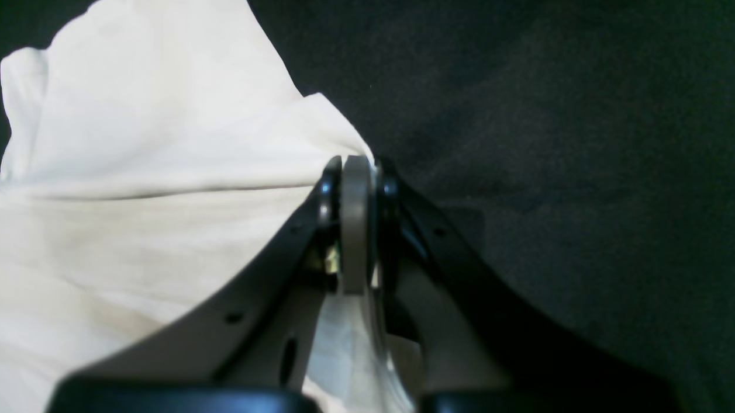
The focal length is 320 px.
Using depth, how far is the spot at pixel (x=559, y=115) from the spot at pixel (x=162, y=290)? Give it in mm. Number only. 211
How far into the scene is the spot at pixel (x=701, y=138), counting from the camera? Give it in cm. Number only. 15
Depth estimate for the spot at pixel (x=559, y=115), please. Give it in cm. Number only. 16
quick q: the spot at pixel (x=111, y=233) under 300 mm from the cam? yes
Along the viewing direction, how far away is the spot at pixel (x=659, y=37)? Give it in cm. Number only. 15
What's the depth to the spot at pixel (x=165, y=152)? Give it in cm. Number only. 16
